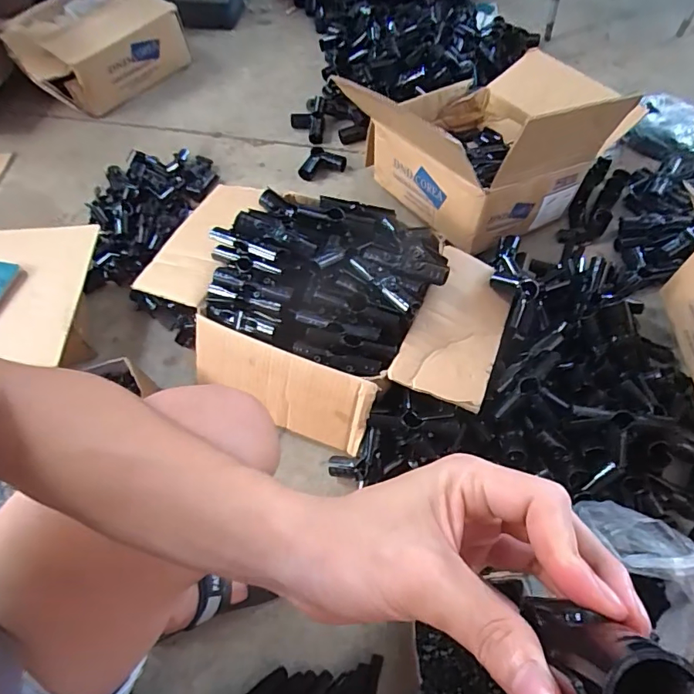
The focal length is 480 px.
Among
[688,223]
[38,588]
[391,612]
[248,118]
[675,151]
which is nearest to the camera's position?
[391,612]

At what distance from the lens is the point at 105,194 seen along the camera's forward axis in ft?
3.46

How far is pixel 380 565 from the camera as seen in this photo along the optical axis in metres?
0.18

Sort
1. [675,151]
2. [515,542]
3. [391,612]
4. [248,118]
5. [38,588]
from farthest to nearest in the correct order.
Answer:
1. [248,118]
2. [675,151]
3. [38,588]
4. [515,542]
5. [391,612]

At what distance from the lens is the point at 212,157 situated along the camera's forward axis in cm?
117.3

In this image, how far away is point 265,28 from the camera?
4.926 ft

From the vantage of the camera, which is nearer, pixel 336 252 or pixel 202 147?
pixel 336 252

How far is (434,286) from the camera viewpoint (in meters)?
0.74

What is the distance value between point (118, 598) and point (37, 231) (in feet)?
2.56

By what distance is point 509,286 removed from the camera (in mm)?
748

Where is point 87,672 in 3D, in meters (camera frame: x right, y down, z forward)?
(-0.220, 0.279, 0.422)

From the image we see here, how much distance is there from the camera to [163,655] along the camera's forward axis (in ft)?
2.11

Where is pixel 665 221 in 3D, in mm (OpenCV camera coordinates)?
(647, -254, 940)

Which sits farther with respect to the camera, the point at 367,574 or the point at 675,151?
the point at 675,151

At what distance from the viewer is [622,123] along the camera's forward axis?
0.81m

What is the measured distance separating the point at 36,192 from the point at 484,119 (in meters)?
1.01

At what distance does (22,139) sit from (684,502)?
1.62m

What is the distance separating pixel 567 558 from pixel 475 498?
0.04 m

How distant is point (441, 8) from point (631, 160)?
2.007 ft

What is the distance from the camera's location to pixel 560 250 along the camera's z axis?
96.8 centimetres

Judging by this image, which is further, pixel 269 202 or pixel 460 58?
pixel 460 58

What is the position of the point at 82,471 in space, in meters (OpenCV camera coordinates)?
(-0.144, 0.068, 0.273)

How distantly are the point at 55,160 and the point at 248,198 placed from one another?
2.184ft
